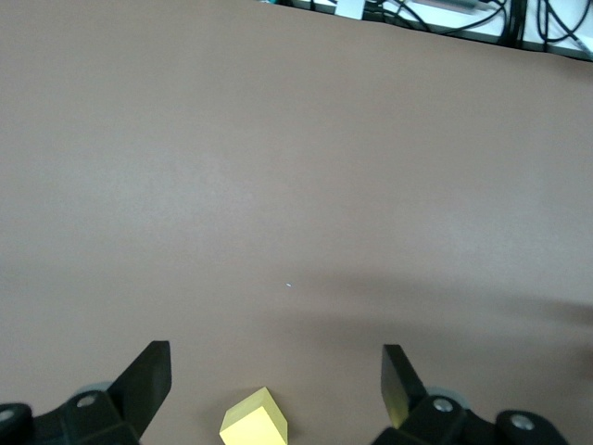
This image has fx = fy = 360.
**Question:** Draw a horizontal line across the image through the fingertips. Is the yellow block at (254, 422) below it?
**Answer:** yep

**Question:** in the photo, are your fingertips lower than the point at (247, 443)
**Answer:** nope

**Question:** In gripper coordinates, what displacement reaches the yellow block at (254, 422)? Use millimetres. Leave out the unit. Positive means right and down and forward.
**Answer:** -46, 203, 259

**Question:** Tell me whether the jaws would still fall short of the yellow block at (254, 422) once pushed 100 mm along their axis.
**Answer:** yep

